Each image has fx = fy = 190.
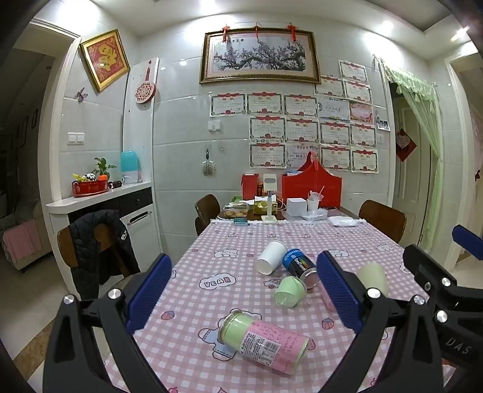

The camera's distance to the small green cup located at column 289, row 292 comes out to 333 millimeters.
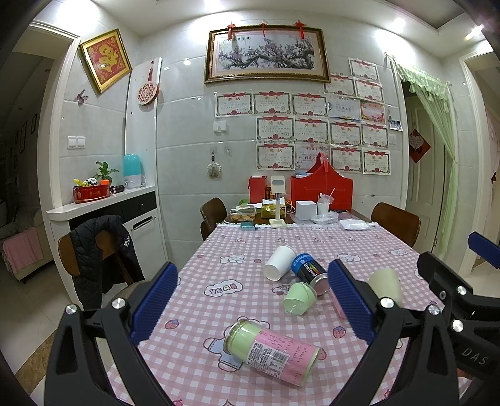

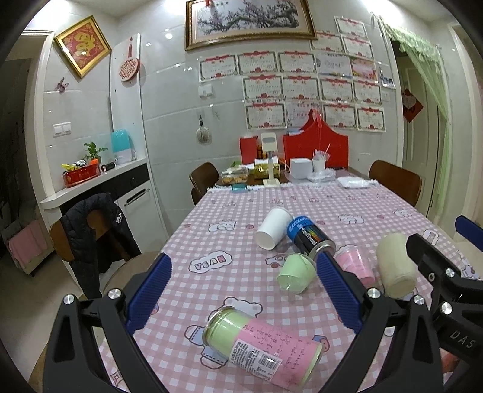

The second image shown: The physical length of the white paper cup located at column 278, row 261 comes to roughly 104 millimeters.
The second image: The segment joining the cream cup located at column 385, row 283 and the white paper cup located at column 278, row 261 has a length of 265 millimeters.
